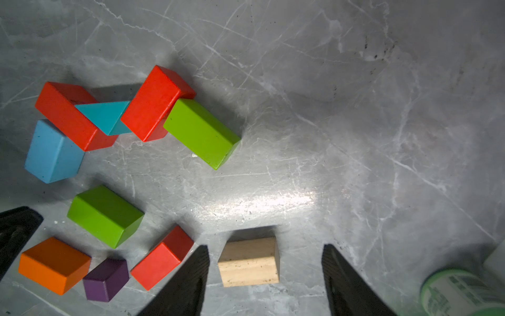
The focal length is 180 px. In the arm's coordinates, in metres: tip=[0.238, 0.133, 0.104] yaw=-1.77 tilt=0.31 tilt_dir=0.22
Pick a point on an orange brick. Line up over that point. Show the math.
Orange brick: at (53, 265)
Spot straight below the gripper: (270, 188)
Gap right in the picture ≈ -0.258 m
Gap up in the picture ≈ -0.094 m
Picture right, in the arm's axes = (cos(yaw), sin(yaw)) = (cos(-1.77), sin(-1.77)) = (-0.198, -0.980)
Picture up, in the arm's axes = (-sin(yaw), cos(yaw)) = (0.980, -0.198)
Move = gap right · picture right + gap up · picture up = -0.258 · (-0.198, -0.980) + (-0.094) · (0.980, -0.198) = (-0.041, 0.271) m
Goal = tip + move = (0.238, 0.133) + (-0.041, 0.271) = (0.197, 0.404) m
Length of the move = √((-0.041)² + 0.271²) = 0.274 m
Lined up before moving (within 0.02 m)? 0.274 ≥ 0.02, so no
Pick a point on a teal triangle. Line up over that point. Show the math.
Teal triangle: at (104, 114)
Spot straight below the gripper: (270, 188)
Gap right in the picture ≈ -0.152 m
Gap up in the picture ≈ 0.071 m
Picture right, in the arm's axes = (cos(yaw), sin(yaw)) = (cos(-1.77), sin(-1.77)) = (-0.198, -0.980)
Picture up, in the arm's axes = (-sin(yaw), cos(yaw)) = (0.980, -0.198)
Move = gap right · picture right + gap up · picture up = -0.152 · (-0.198, -0.980) + 0.071 · (0.980, -0.198) = (0.100, 0.135) m
Goal = tip + move = (0.238, 0.133) + (0.100, 0.135) = (0.338, 0.268) m
Length of the move = √(0.100² + 0.135²) = 0.168 m
Lined up before moving (within 0.02 m)? 0.168 ≥ 0.02, so no
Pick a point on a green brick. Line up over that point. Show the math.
Green brick: at (100, 212)
Spot straight below the gripper: (270, 188)
Gap right in the picture ≈ -0.176 m
Gap up in the picture ≈ -0.022 m
Picture right, in the arm's axes = (cos(yaw), sin(yaw)) = (cos(-1.77), sin(-1.77)) = (-0.198, -0.980)
Picture up, in the arm's axes = (-sin(yaw), cos(yaw)) = (0.980, -0.198)
Move = gap right · picture right + gap up · picture up = -0.176 · (-0.198, -0.980) + (-0.022) · (0.980, -0.198) = (0.013, 0.177) m
Goal = tip + move = (0.238, 0.133) + (0.013, 0.177) = (0.251, 0.310) m
Length of the move = √(0.013² + 0.177²) = 0.177 m
Lined up before moving (within 0.02 m)? 0.177 ≥ 0.02, so no
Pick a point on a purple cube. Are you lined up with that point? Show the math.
Purple cube: at (104, 281)
Spot straight below the gripper: (270, 188)
Gap right in the picture ≈ -0.189 m
Gap up in the picture ≈ -0.104 m
Picture right, in the arm's axes = (cos(yaw), sin(yaw)) = (cos(-1.77), sin(-1.77)) = (-0.198, -0.980)
Picture up, in the arm's axes = (-sin(yaw), cos(yaw)) = (0.980, -0.198)
Move = gap right · picture right + gap up · picture up = -0.189 · (-0.198, -0.980) + (-0.104) · (0.980, -0.198) = (-0.064, 0.206) m
Goal = tip + move = (0.238, 0.133) + (-0.064, 0.206) = (0.174, 0.339) m
Length of the move = √((-0.064)² + 0.206²) = 0.216 m
Lined up (within 0.02 m)? 0.216 ≥ 0.02, so no
